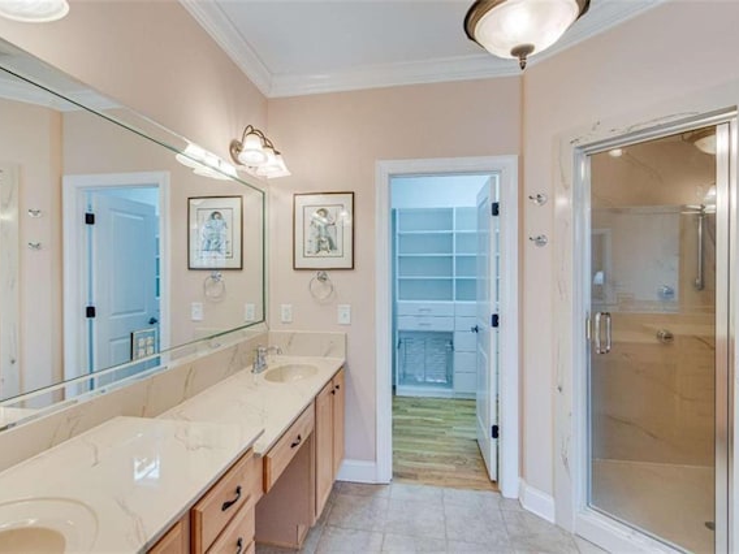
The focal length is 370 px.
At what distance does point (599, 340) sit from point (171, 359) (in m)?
2.15

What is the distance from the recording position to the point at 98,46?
3.96 feet

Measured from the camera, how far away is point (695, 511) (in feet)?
6.04

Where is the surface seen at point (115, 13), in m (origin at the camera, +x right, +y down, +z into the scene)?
(-0.90, -0.93, 1.27)

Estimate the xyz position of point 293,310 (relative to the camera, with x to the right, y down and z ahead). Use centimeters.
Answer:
(-52, 23, 250)

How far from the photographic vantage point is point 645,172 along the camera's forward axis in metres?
1.96

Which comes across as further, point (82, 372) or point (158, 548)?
point (82, 372)

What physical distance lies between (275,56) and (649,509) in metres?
3.22

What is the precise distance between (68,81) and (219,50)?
3.43 ft

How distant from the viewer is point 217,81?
1.93m

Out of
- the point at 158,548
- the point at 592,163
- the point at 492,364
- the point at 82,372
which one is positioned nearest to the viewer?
the point at 158,548

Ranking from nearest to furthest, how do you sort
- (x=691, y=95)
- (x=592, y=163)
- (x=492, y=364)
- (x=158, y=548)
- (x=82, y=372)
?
(x=158, y=548), (x=82, y=372), (x=691, y=95), (x=592, y=163), (x=492, y=364)

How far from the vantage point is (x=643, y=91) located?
1.78 m

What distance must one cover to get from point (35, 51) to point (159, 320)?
979 mm

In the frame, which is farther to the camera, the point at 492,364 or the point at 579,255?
the point at 492,364

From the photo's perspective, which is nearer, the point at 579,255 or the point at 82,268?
the point at 82,268

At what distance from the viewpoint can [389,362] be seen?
8.07 feet

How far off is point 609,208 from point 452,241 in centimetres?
237

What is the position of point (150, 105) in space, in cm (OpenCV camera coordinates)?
(-88, -69, 145)

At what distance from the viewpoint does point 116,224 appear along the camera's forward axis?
1.33m

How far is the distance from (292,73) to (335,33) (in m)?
0.50

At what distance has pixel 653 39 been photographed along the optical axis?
1.74 metres

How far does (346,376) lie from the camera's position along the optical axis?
2.45 m
